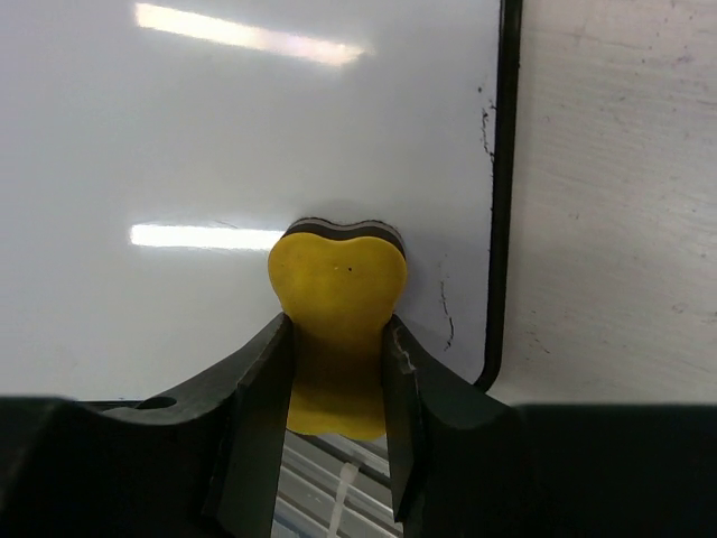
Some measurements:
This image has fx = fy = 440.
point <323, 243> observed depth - 124mm.
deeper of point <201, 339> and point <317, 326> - Point <201, 339>.
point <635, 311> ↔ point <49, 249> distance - 314mm.
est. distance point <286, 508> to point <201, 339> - 116mm.
